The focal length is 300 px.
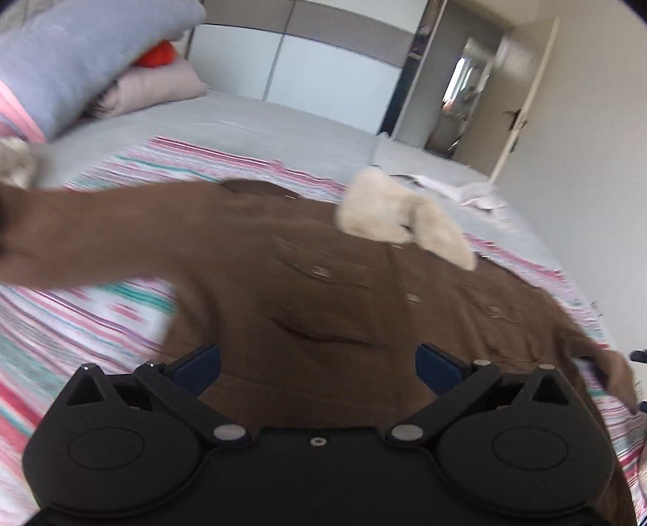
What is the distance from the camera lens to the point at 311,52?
1.713 metres

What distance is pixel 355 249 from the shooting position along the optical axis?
42.5 centimetres

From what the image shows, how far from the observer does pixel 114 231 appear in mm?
303

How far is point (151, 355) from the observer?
0.725 ft

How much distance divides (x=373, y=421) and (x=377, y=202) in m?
0.378

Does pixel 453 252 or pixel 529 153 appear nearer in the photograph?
pixel 453 252

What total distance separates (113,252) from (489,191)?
1.248 metres

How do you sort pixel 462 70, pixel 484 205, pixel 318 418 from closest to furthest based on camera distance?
pixel 318 418, pixel 484 205, pixel 462 70

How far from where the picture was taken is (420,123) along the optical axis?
3.461 m

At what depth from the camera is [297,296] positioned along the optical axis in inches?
12.35

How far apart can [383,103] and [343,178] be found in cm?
155.2

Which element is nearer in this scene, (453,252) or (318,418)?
(318,418)

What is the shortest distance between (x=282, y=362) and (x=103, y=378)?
0.598 feet

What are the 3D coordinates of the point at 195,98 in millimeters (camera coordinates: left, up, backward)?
(530, 695, -1057)

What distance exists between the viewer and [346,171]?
751 millimetres

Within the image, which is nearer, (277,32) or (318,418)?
(318,418)

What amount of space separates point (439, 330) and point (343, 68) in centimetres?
200.6

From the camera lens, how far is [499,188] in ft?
6.256

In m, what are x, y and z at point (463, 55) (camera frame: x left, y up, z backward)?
(-1.824, 2.716, -2.964)

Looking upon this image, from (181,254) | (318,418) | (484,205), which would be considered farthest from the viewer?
(484,205)

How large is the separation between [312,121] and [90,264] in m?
1.112

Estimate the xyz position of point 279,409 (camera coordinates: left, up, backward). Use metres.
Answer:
(0.033, -0.110, -0.209)

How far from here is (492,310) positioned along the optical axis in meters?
0.411
